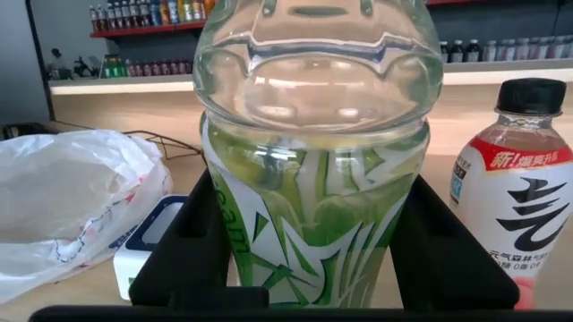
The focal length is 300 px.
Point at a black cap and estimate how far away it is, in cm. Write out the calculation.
Position in the image: (532, 97)
Endpoints: (530, 115), (532, 78)
Size in the image = √((532 - 530)² + (115 - 78)²) = 37 px
Actual size ≈ 2.3 cm
Depth = focal length · actual size / size in the image = 300 · 2.3 / 37 = 18.6 cm
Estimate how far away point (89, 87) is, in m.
0.685
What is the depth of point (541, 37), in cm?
164.5
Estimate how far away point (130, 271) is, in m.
0.289
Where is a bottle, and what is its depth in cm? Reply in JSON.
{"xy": [512, 187], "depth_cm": 17.1}
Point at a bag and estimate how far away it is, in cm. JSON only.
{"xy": [86, 178], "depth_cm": 54.2}
